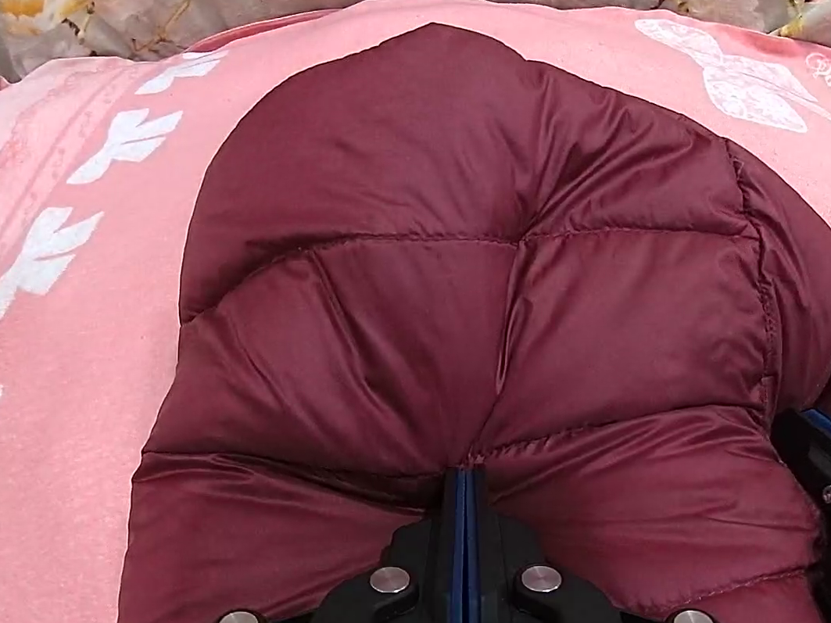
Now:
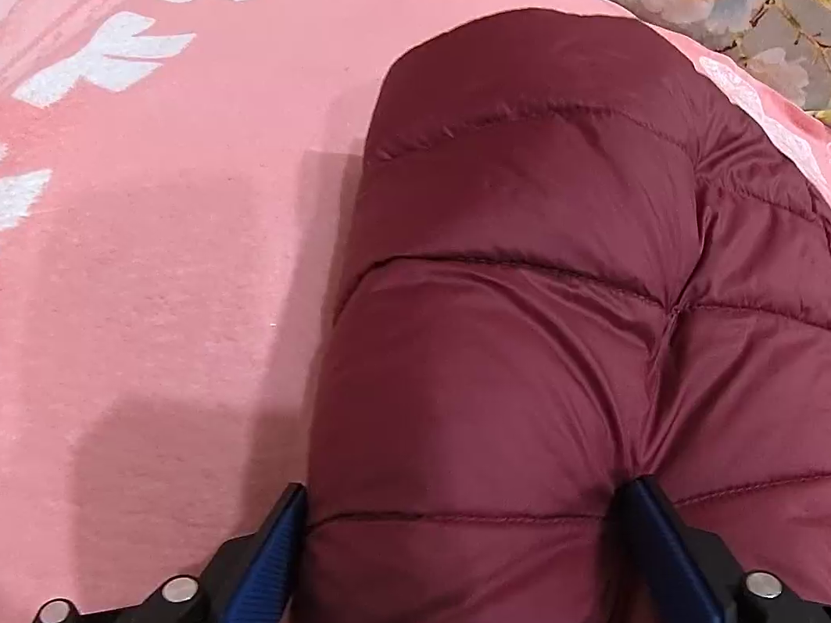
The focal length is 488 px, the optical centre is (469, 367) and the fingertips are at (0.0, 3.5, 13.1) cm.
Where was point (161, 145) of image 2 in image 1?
[73, 339]
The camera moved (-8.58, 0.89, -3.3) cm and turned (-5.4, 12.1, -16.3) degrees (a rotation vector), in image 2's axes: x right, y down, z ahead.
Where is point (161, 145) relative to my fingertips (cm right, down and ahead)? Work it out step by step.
Match in image 1: (73, 339)
Lens distortion: too large to triangulate
Estimated depth ≈ 17.4 cm
Right of the camera ≈ -14.2 cm
Down from the camera ≈ -10.3 cm
Offset = (right, down, depth) - fingertips = (-14.2, -10.3, 17.4) - (0.0, 3.5, 13.1) = (-14.2, -13.8, 4.3) cm
Between the fingers? no
